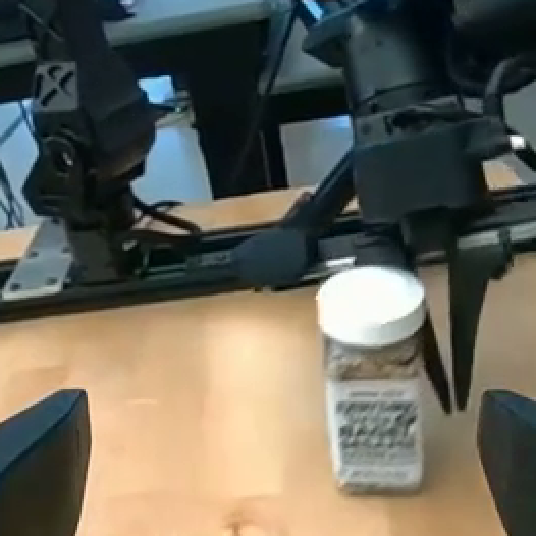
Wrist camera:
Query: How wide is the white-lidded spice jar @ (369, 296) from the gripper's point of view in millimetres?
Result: The white-lidded spice jar @ (369, 296) is approximately 43 mm in width.
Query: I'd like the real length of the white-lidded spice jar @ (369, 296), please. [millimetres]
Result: Along its longest axis, the white-lidded spice jar @ (369, 296) measures 109 mm.
